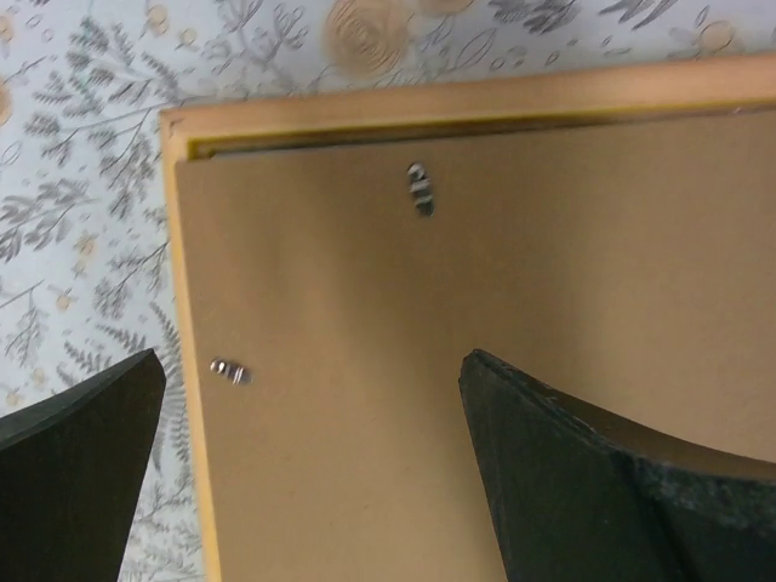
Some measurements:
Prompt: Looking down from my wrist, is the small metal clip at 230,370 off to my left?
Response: Yes

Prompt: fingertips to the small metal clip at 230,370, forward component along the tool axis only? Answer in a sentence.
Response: In the pointing direction, the distance still to close between the jaws and the small metal clip at 230,370 is 6.4cm.

